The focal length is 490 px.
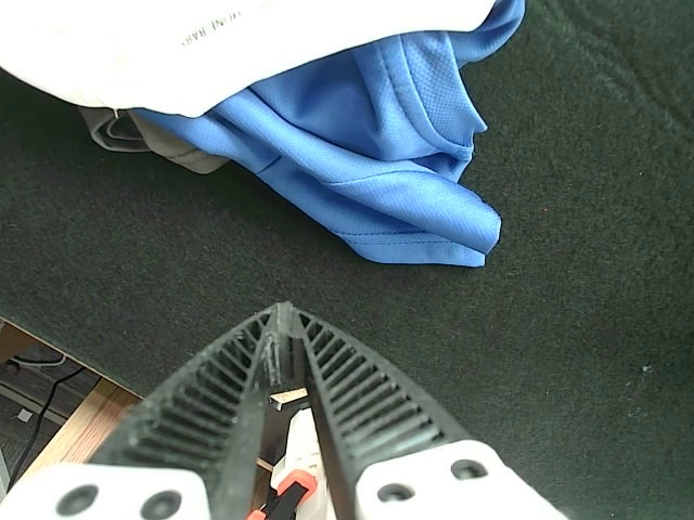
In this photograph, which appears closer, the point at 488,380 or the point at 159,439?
the point at 159,439

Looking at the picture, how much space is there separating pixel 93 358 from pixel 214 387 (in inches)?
9.32

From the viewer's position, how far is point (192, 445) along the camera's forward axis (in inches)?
3.42

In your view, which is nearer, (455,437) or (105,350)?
(455,437)

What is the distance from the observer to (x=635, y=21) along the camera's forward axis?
25.5cm

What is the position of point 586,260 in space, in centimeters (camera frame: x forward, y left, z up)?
(28.8, -14.6, -0.4)

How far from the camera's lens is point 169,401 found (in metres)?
0.094

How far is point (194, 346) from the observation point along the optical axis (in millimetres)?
292

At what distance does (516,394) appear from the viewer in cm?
30.6

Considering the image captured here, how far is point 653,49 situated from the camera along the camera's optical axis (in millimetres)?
256

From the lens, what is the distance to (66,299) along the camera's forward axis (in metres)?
0.290

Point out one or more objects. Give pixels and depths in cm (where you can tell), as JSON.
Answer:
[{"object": "white shirt", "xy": [217, 33]}, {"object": "blue shirt", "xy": [369, 163]}, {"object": "grey shirt", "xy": [137, 135], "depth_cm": 25.3}]

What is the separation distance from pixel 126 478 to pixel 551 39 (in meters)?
0.277

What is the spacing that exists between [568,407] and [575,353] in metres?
0.036

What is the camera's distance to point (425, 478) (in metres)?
0.078

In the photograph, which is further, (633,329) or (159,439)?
(633,329)

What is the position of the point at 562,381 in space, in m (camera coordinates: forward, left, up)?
(0.304, -0.140, -0.079)

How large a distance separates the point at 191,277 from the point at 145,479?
213 mm
